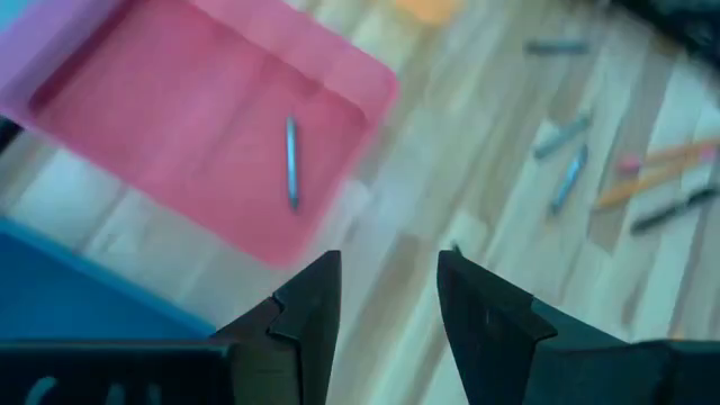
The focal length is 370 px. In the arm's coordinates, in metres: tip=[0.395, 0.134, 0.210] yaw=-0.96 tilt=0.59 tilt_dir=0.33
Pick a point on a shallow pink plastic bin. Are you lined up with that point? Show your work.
Shallow pink plastic bin: pixel (214, 134)
Going straight down, the gripper lands at: (329, 280)
Gap right in the picture ≈ -0.107 m
Gap up in the picture ≈ 0.128 m
Picture right, in the arm's axes = (cos(yaw), sin(yaw)) = (cos(-0.96), sin(-0.96)) = (0.574, -0.819)
Picture up, in the arm's axes = (-sin(yaw), cos(yaw)) = (0.819, 0.574)
Move = gap right · picture right + gap up · picture up = -0.107 · (0.574, -0.819) + 0.128 · (0.819, 0.574) = (0.043, 0.161) m
New position = tip + move = (0.395, 0.134) + (0.043, 0.161) = (0.438, 0.295) m
Length of the move = √(0.043² + 0.161²) = 0.167 m
Lined up (within 0.02 m)? 0.167 ≥ 0.02, so no
